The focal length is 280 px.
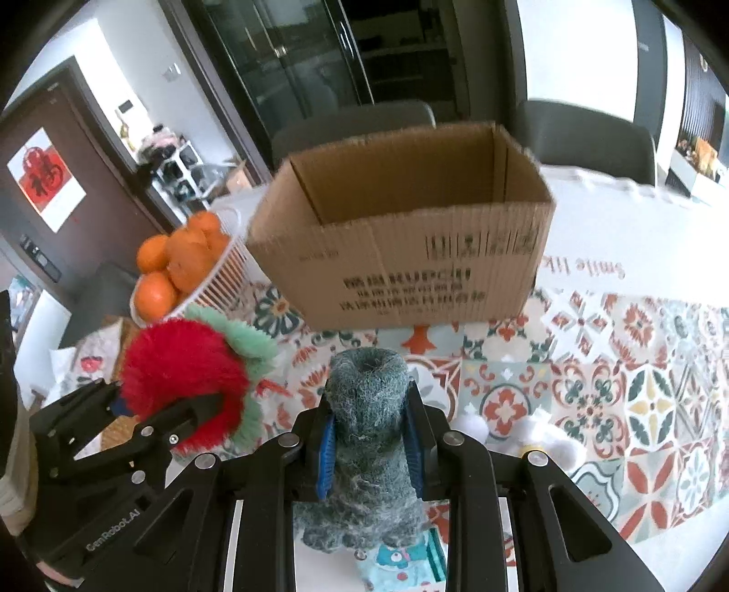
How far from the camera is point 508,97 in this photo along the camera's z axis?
0.913 m

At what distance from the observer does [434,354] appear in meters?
0.273

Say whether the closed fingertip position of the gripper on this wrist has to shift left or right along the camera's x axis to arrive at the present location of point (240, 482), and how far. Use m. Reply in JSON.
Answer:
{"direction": "left", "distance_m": 0.038}

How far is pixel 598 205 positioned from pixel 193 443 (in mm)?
567

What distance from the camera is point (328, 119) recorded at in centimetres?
47.2

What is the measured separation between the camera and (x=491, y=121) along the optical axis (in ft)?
3.724

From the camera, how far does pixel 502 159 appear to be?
228mm

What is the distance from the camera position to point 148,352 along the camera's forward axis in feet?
0.345

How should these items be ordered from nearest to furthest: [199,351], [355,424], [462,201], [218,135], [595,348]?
1. [355,424]
2. [199,351]
3. [595,348]
4. [462,201]
5. [218,135]

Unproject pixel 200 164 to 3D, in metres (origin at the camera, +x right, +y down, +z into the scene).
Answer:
(-1.052, -0.936, 1.343)

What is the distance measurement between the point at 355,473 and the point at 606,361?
0.910ft

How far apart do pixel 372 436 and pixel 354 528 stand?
0.060 meters

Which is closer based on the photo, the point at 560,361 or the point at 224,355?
the point at 224,355

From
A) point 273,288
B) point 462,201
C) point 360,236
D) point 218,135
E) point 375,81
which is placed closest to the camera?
point 360,236

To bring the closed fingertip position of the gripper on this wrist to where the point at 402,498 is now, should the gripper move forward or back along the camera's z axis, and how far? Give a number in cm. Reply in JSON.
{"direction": "back", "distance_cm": 2.6}

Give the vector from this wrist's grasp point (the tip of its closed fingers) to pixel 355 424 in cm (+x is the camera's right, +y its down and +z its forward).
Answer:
(-0.6, 0.1, -3.8)

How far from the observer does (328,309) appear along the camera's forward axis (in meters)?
0.271

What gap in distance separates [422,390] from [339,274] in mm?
133

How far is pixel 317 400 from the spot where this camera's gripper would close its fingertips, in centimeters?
16.8

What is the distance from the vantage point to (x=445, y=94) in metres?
2.185

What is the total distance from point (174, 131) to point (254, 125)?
592mm

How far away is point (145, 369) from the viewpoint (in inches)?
4.00

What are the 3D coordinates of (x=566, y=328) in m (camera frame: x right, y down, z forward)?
(0.210, 0.015, 0.246)

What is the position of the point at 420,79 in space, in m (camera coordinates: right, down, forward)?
(0.529, -2.410, 2.107)

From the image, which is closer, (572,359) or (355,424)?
(355,424)

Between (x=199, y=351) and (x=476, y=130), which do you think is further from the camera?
(x=476, y=130)

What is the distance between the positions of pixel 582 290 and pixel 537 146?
1.124 feet
